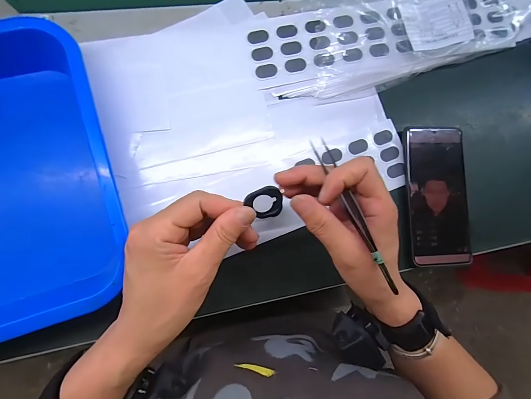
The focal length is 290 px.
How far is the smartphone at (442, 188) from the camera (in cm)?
34.2
